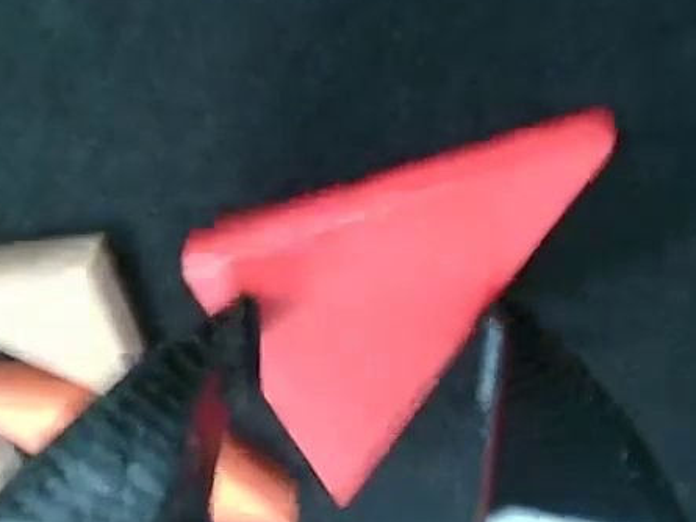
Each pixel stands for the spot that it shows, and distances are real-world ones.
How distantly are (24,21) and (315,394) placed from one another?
0.083 meters

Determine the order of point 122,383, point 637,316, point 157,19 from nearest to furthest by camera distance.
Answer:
1. point 157,19
2. point 122,383
3. point 637,316

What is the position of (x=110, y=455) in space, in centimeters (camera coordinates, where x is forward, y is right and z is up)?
(9.2, -3.1, -2.5)

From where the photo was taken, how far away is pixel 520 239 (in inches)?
4.25

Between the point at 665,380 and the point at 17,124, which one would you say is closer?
the point at 17,124

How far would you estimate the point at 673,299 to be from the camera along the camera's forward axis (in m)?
0.121

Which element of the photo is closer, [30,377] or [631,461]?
[631,461]

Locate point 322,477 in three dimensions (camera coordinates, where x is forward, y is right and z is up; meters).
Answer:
(0.159, -0.006, -0.047)

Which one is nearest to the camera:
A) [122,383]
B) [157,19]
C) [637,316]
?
[157,19]

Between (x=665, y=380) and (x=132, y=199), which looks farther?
(x=665, y=380)

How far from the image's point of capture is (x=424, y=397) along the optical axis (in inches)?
5.61

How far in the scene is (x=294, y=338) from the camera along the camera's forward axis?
124 mm

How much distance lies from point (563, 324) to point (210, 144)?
0.068 m

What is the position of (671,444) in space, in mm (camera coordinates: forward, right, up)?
(154, 66, -38)

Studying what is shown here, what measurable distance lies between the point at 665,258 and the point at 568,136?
31 mm

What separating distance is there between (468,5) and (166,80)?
0.038 metres

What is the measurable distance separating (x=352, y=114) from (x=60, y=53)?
0.123 feet

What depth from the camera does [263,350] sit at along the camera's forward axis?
12.6cm

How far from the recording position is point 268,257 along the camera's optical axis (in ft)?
0.360

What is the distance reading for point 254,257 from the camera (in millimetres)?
110

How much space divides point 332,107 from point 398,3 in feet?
0.052

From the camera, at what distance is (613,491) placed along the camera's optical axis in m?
0.087

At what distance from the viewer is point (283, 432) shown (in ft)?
0.491
